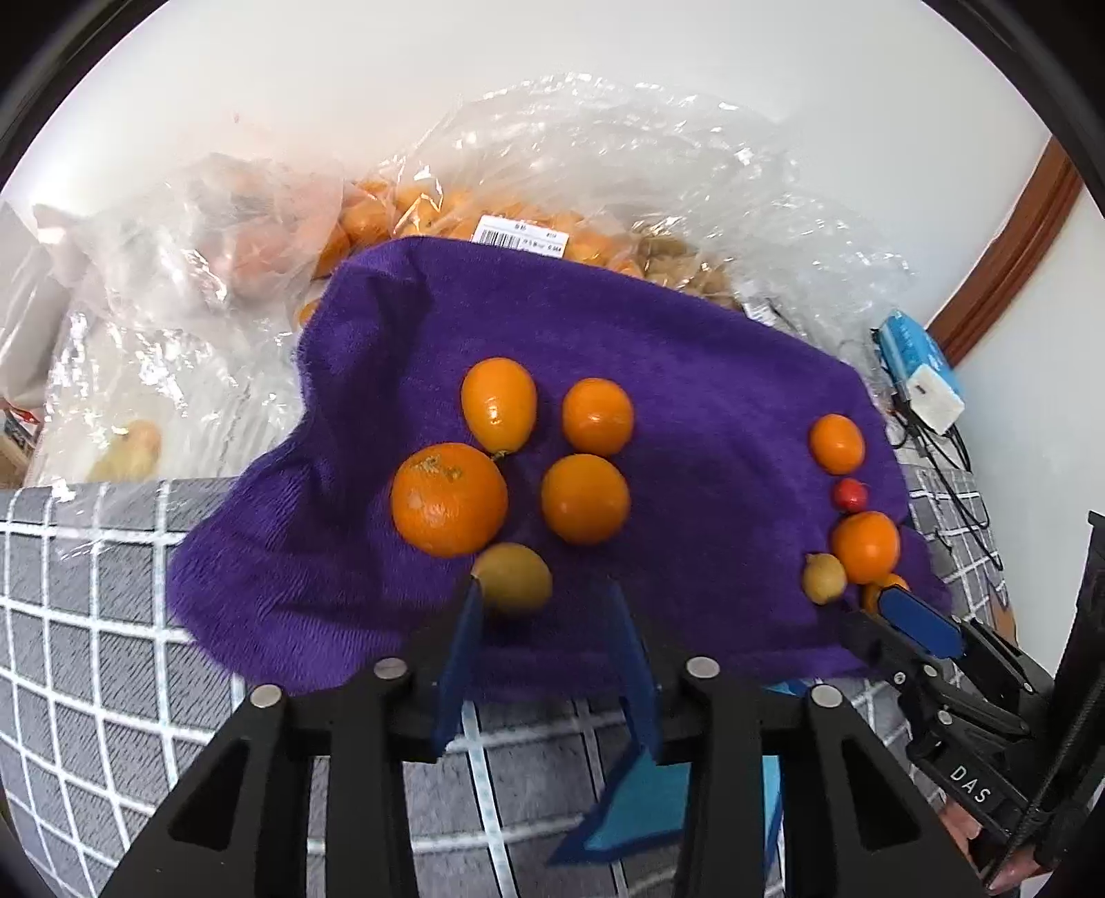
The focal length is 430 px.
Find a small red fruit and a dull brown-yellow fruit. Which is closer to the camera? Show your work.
Small red fruit: pixel (849, 494), depth ≈ 20.6 cm
Dull brown-yellow fruit: pixel (516, 581), depth ≈ 13.4 cm
Compare the depths: 13.4 < 20.6
Closer: dull brown-yellow fruit
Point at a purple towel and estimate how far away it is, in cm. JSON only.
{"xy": [297, 584], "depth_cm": 10.6}
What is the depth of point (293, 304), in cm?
15.5
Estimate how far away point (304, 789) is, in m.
0.052
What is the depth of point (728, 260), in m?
0.256
